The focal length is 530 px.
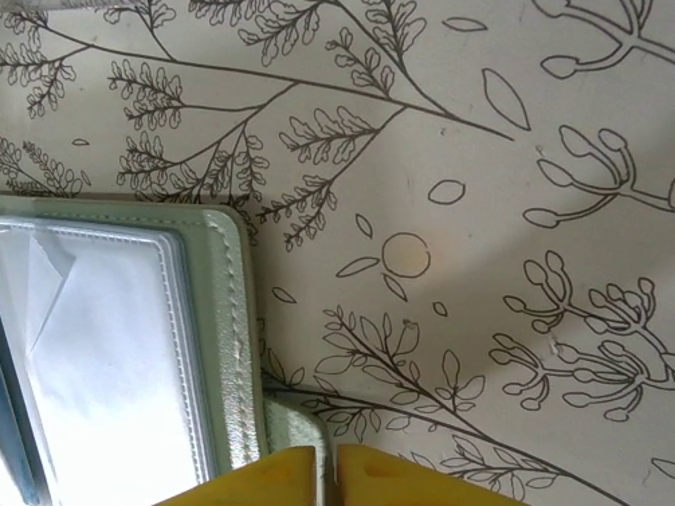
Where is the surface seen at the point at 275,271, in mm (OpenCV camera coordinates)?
(-13, 4, 108)

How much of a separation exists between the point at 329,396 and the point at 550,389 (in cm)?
4.4

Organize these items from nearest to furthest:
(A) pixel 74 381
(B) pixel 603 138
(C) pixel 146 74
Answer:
(B) pixel 603 138
(C) pixel 146 74
(A) pixel 74 381

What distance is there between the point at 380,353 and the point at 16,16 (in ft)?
0.35

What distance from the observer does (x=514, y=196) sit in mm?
87

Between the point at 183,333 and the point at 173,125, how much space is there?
0.04m

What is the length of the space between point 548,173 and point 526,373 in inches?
1.42

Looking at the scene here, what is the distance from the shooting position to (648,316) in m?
0.09

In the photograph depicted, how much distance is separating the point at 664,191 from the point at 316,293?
6.2 centimetres

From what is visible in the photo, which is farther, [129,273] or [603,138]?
[129,273]

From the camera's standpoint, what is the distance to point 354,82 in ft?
0.30

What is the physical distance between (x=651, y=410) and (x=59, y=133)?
0.13 metres

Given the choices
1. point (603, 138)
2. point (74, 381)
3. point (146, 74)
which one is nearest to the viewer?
point (603, 138)

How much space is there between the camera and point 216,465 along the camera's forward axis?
12.1 cm

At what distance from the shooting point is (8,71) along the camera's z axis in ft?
0.39

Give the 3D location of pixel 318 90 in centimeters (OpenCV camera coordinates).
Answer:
(-0.3, -2.9, 9.4)

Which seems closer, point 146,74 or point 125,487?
point 146,74

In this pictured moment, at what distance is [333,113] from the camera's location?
94 millimetres

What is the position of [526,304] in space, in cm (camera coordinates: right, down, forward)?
(3.3, 0.9, 9.2)

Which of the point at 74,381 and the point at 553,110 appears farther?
the point at 74,381

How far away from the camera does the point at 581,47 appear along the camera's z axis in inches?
3.07

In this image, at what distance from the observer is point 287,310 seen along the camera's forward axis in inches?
4.31

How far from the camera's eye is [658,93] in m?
0.08
